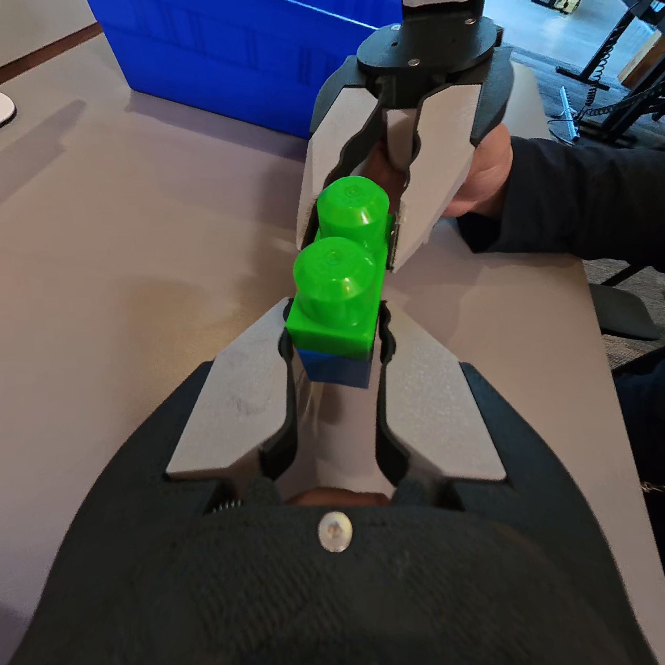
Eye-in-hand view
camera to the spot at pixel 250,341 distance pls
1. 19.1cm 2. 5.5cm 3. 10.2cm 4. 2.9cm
3.

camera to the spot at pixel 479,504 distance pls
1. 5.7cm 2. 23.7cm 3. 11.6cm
1.

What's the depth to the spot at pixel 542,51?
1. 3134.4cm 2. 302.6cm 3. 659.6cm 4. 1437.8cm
2.

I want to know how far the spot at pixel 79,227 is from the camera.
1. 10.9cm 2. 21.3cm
2.

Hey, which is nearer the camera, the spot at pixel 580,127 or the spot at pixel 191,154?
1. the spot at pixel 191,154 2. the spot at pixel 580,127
1.

